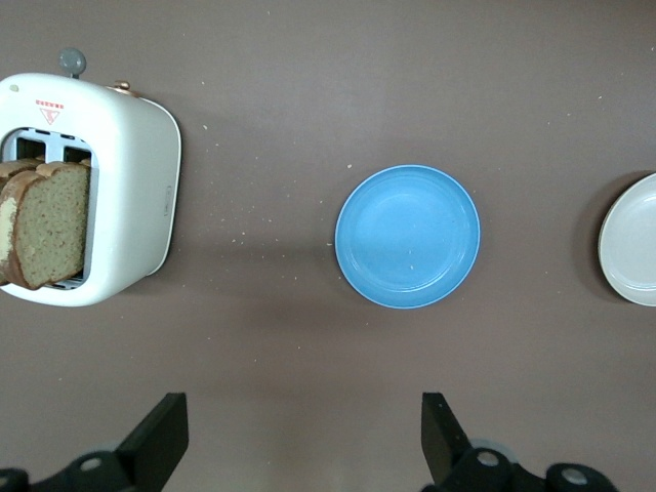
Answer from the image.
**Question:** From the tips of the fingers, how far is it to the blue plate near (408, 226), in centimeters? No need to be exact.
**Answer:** 41

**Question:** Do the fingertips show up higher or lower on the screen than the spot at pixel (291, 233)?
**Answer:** lower

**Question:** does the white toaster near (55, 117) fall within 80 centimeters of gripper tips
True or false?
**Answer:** true

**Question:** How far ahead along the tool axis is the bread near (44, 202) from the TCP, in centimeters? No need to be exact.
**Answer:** 18

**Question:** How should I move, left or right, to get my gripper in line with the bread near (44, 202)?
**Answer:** left

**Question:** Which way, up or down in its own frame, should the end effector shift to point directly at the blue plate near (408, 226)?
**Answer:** up

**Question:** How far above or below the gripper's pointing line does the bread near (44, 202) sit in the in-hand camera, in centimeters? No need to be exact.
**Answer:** up 9

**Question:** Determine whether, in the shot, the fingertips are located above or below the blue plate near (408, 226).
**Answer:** below

